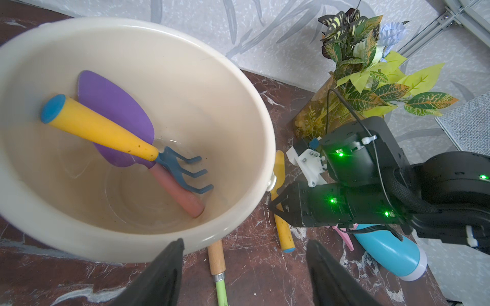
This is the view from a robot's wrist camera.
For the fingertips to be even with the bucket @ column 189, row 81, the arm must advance 0.188 m.
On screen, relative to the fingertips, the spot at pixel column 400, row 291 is lower.
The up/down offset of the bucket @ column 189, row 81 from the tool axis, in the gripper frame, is 0.063 m up.
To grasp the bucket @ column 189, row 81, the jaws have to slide left.
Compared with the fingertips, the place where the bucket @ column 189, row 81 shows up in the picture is higher.
